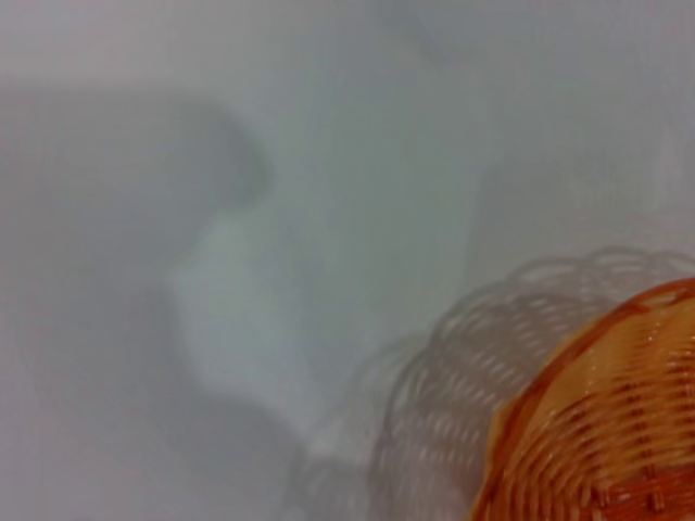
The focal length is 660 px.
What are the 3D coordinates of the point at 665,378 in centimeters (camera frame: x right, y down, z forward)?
(10.6, 3.8, 21.8)

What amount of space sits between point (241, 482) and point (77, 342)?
0.062m

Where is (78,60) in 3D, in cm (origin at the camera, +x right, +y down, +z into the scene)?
(-7.6, -6.0, 19.5)

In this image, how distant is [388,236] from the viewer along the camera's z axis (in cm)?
21.9

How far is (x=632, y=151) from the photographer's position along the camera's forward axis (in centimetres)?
25.3

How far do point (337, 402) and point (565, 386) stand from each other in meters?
0.072

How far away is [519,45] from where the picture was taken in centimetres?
24.2

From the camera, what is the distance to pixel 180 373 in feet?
0.638

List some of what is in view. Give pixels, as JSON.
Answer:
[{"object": "basket", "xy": [607, 424]}]

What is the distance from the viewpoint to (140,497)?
0.615ft

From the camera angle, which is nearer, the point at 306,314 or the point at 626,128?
the point at 306,314

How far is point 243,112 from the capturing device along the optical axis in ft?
0.684

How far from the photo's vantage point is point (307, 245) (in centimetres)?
21.0

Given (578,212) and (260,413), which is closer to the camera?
(260,413)

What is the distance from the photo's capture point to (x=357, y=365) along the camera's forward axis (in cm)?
21.1

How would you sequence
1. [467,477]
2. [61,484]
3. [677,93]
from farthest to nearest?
1. [677,93]
2. [467,477]
3. [61,484]

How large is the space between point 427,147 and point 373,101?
0.079ft

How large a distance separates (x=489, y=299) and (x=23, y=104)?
0.515ft
